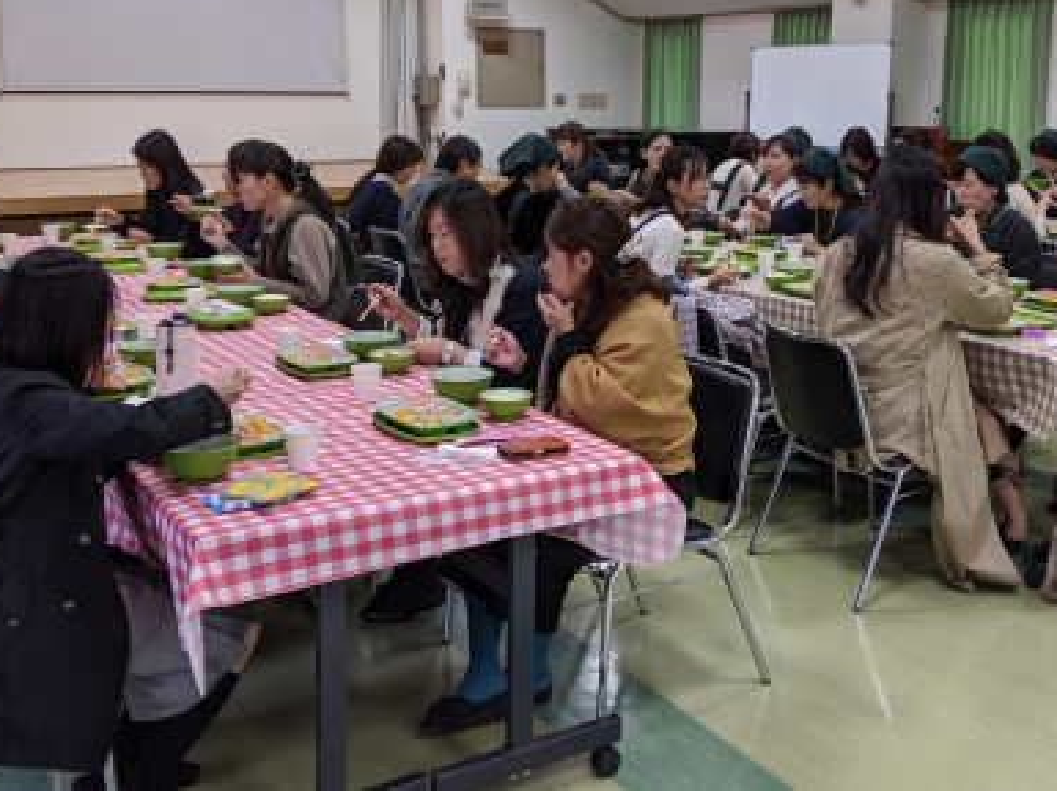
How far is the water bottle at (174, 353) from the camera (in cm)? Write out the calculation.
Edge pixels: (177, 311), (177, 392)
True span ≈ 17.6 cm
Span in pixels = 392 − 311 = 81 px
Focal length ≈ 1240 px
Distance from the camera = focal length × true span ÷ span in pixels = 1240 × 17.6 ÷ 81 = 269.4 cm
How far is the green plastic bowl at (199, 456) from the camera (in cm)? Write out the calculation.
Edge pixels: (164, 466), (238, 443)
True span ≈ 13.9 cm
Span in pixels = √((238 − 164)² + (466 − 443)²) = 77 px
Distance from the camera = focal length × true span ÷ span in pixels = 1240 × 13.9 ÷ 77 = 223.8 cm
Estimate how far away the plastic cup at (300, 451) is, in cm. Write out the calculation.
Edge pixels: (302, 422), (302, 474)
True span ≈ 9.6 cm
Span in pixels = 474 − 422 = 52 px
Distance from the camera = focal length × true span ÷ span in pixels = 1240 × 9.6 ÷ 52 = 228.9 cm
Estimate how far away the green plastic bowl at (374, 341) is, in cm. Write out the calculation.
Edge pixels: (343, 342), (401, 342)
True span ≈ 15.3 cm
Span in pixels = 401 − 343 = 58 px
Distance from the camera = focal length × true span ÷ span in pixels = 1240 × 15.3 ÷ 58 = 327.1 cm
